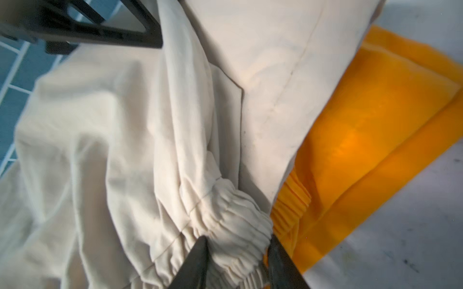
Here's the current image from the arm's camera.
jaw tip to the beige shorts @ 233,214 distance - 2.0 cm
